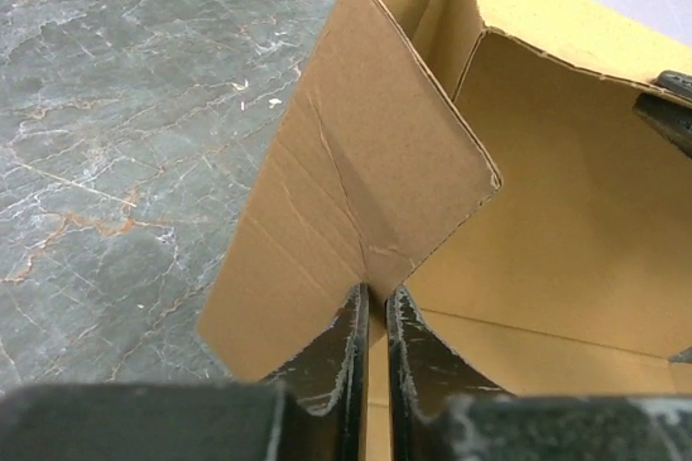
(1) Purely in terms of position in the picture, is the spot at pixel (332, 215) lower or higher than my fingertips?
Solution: higher
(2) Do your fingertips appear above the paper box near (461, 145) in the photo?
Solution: no
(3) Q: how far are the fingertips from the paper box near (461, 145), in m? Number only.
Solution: 0.057
